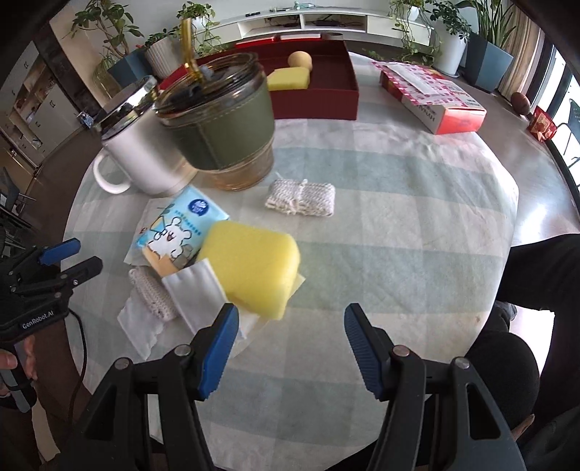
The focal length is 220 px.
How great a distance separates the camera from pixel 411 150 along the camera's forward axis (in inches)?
7.85

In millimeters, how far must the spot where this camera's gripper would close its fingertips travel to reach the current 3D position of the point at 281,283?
19

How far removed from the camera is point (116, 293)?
18.2cm

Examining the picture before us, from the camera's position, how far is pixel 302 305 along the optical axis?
0.159m

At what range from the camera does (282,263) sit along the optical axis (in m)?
0.138

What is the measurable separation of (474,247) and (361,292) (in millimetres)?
123

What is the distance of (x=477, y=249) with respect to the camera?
0.503 feet

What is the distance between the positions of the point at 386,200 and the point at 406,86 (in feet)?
0.526

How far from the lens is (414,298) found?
149mm

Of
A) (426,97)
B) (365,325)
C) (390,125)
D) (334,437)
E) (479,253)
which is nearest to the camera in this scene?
(365,325)

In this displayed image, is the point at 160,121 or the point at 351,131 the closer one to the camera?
the point at 160,121

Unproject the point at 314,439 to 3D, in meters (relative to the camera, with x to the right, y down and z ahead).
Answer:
(0.017, 0.138, 0.119)

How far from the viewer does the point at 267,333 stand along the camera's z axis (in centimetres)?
15.4

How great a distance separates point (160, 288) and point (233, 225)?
0.285 ft

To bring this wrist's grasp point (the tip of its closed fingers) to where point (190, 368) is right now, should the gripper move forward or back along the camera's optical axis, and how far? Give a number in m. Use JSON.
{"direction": "back", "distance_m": 0.062}

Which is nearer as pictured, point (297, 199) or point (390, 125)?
point (297, 199)

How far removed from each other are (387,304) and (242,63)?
0.213 metres

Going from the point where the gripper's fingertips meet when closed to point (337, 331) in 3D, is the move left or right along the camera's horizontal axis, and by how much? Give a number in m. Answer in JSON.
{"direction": "right", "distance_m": 0.032}

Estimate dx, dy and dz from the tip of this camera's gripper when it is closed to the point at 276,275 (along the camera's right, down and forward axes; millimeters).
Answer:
(-10, -22, 6)

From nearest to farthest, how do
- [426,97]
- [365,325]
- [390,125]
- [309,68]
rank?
1. [365,325]
2. [426,97]
3. [390,125]
4. [309,68]

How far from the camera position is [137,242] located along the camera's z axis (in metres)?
0.157

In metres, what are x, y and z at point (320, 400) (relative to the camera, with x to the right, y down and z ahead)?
(0.021, 0.106, 0.132)

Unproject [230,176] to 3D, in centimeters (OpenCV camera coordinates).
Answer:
(-5.2, -6.4, 17.8)

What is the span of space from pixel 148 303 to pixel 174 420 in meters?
0.134

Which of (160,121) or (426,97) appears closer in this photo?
(160,121)

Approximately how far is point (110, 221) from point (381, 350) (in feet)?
1.052

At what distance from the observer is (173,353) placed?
0.071 m
